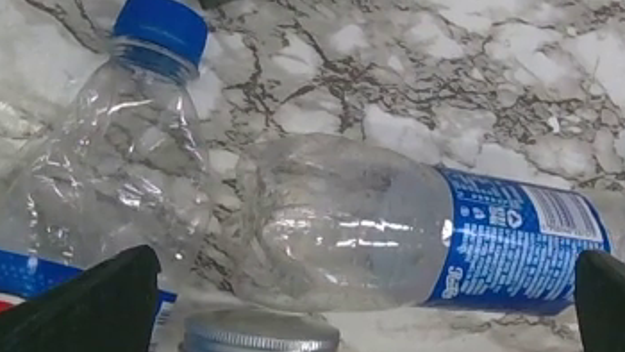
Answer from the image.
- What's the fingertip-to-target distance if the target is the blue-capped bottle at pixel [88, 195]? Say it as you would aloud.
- twelve centimetres
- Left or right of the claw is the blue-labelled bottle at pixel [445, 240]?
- right
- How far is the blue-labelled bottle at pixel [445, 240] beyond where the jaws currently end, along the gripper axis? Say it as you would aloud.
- six centimetres
